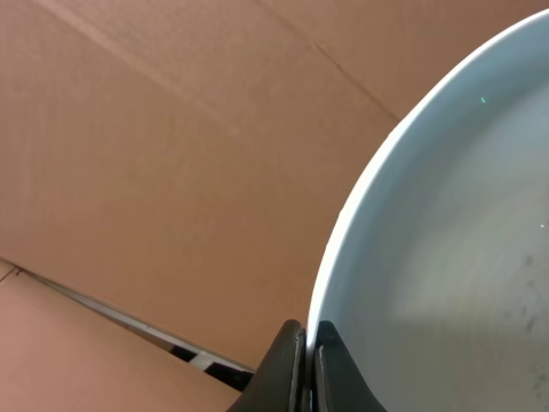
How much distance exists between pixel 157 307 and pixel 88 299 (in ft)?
0.601

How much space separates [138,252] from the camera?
68.5 cm

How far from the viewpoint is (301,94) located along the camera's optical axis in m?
0.435

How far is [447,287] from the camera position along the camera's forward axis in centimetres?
11.1

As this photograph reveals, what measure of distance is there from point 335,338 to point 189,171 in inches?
18.82

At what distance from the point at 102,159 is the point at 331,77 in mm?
340

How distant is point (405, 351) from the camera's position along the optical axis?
0.110m

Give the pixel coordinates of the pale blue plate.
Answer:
(512, 206)

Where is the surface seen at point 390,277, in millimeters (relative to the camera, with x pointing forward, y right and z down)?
(105, 34, 21)

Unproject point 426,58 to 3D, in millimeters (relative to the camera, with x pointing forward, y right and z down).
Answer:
(389, 164, -160)

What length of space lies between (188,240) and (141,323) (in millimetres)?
391

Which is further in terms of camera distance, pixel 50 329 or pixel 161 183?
pixel 50 329

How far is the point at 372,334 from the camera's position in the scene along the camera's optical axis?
105 millimetres

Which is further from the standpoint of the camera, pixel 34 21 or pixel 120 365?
pixel 120 365

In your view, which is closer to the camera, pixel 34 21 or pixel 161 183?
pixel 34 21

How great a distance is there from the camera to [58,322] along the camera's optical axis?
0.864 m

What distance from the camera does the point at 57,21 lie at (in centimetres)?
42.8

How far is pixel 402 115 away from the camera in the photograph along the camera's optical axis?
16.99 inches
